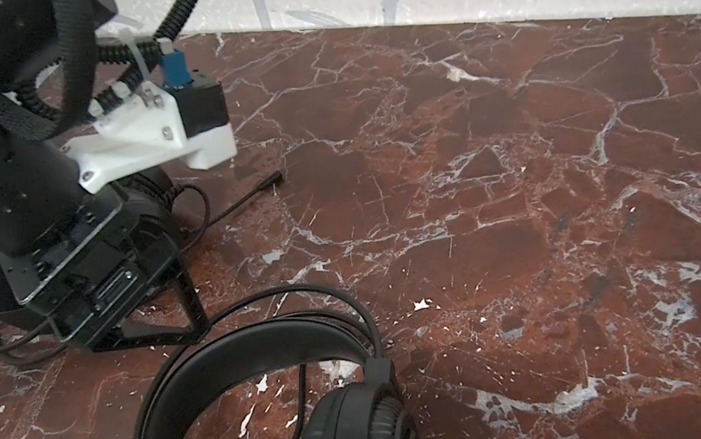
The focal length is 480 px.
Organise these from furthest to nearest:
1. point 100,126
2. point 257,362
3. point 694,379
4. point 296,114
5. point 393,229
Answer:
1. point 296,114
2. point 393,229
3. point 257,362
4. point 694,379
5. point 100,126

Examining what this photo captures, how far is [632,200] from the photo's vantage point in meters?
0.399

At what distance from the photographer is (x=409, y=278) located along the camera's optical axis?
40.9 cm

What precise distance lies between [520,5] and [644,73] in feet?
0.662

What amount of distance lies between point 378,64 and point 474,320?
368mm

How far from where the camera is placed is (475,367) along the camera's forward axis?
344mm

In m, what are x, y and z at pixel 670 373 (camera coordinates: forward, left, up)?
(0.304, -0.220, -0.099)

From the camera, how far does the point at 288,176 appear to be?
1.753 feet

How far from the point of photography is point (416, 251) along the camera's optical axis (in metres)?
0.426

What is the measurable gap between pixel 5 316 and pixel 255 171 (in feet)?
0.879

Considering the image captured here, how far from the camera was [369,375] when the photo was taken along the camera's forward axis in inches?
11.57

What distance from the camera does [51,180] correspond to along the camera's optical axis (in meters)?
0.252

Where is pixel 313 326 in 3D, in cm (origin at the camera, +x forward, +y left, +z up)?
(35.3, 2.7, -7.6)

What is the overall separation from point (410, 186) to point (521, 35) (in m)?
0.255

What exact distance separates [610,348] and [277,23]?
0.662 metres

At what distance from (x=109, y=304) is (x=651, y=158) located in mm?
443

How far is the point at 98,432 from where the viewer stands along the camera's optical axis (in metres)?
0.396

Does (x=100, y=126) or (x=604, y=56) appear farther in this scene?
(x=604, y=56)

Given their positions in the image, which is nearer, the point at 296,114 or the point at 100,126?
the point at 100,126

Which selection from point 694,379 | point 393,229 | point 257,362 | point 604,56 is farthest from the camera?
point 604,56

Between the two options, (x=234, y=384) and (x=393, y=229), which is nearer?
(x=234, y=384)

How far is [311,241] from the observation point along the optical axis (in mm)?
466

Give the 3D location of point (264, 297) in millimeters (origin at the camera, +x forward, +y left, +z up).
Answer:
(438, 76, -68)
